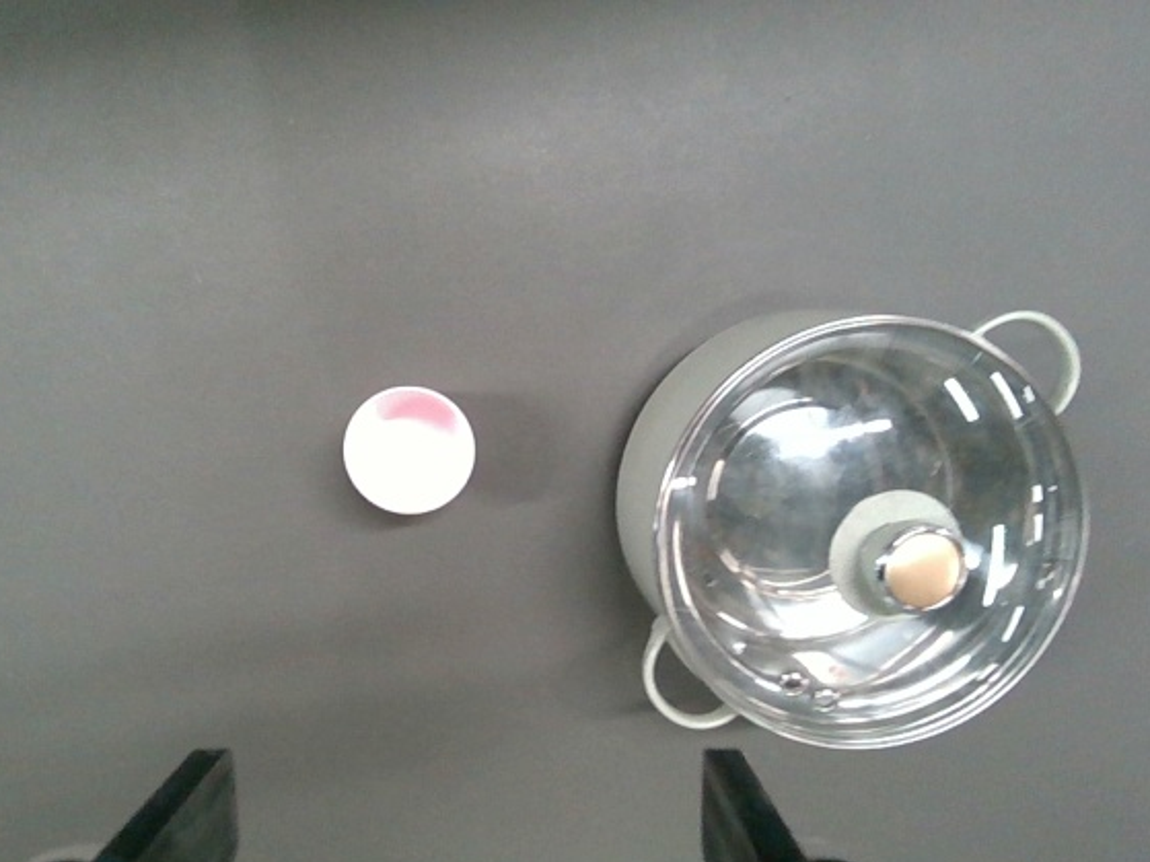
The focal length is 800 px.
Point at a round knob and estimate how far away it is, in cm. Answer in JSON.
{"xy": [922, 566], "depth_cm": 38.3}
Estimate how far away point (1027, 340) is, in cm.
54.9
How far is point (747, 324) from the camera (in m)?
0.511
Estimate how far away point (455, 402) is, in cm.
55.2
